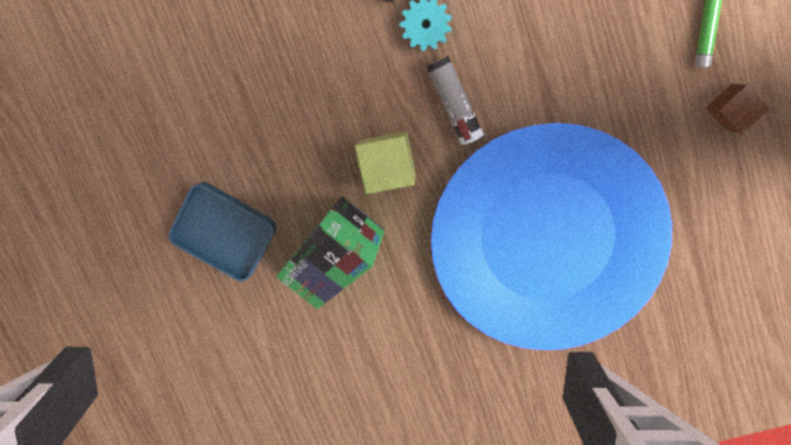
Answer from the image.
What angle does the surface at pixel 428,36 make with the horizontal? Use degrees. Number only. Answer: 0
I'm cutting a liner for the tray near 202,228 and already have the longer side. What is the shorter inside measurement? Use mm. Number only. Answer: 55
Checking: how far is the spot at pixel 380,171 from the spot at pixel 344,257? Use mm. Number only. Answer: 72
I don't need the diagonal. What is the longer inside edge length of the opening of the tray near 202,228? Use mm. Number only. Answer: 71
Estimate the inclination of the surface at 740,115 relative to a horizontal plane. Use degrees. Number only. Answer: 0
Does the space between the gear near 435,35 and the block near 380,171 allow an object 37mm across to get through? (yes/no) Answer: Yes.
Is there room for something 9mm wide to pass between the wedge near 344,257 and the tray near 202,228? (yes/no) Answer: Yes.
